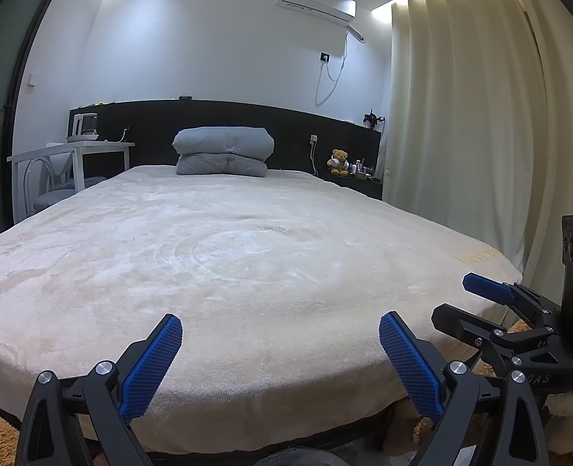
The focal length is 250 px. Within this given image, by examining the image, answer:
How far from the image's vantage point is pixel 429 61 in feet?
4.694

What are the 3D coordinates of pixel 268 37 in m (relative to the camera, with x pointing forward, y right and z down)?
(1.787, -0.156, -1.845)

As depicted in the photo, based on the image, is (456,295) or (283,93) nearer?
(456,295)

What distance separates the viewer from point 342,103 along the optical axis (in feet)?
7.359

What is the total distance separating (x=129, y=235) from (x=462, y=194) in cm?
166.0

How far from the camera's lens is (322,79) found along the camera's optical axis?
6.846ft

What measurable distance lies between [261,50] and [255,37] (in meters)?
0.159

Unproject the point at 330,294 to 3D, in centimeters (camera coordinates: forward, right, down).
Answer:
(31.9, 5.9, 8.2)

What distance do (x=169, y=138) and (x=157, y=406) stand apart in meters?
2.076

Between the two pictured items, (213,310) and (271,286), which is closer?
(213,310)

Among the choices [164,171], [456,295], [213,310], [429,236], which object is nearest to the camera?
[213,310]

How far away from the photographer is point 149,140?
5.716ft

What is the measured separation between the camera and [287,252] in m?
0.423

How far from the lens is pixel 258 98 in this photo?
1.970 meters

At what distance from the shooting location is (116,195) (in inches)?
28.11

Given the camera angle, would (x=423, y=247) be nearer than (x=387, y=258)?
No

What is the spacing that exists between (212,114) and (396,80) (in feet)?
5.671

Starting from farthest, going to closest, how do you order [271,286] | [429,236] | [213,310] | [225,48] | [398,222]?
[225,48] > [398,222] > [429,236] > [271,286] > [213,310]

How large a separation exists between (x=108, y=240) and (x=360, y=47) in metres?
2.882

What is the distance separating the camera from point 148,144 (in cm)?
174.7

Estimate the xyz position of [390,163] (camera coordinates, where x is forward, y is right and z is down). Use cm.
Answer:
(210.7, 96.3, -65.4)

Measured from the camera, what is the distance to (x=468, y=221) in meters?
1.199

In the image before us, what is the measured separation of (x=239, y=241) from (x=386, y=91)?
8.859ft
